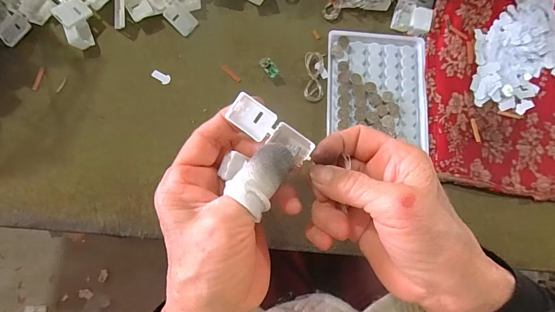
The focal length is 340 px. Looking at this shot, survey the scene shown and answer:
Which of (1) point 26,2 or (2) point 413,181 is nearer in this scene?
(2) point 413,181

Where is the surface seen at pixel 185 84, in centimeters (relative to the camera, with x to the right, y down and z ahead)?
(-8.4, -6.6, 31.2)

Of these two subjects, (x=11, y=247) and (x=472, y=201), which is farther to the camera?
(x=11, y=247)

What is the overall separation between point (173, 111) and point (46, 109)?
0.11 metres

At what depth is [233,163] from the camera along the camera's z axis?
212mm

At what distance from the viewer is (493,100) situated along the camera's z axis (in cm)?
31.7

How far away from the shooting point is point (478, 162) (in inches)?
12.08

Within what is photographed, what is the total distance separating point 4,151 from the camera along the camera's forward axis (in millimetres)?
289

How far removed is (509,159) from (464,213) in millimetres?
65

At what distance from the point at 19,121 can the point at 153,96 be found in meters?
0.11

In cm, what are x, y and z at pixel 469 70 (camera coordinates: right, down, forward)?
(17.8, -7.9, 31.4)

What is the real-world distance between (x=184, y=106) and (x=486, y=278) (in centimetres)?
26.0

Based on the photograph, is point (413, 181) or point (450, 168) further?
point (450, 168)

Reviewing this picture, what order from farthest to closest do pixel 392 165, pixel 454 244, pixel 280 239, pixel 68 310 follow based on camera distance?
pixel 68 310 > pixel 280 239 > pixel 392 165 > pixel 454 244

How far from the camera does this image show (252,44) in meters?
0.32

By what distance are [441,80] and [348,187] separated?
0.598ft

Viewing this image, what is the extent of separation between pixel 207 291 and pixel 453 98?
27.1 centimetres

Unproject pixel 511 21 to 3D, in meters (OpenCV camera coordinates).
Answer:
(0.224, -0.129, 0.325)

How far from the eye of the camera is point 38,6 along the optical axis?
1.003 feet

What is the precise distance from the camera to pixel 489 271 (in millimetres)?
187

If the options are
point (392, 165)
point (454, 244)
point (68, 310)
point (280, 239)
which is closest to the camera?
point (454, 244)

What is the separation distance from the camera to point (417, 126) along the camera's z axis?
314 millimetres

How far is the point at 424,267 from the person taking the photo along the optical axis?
0.611ft
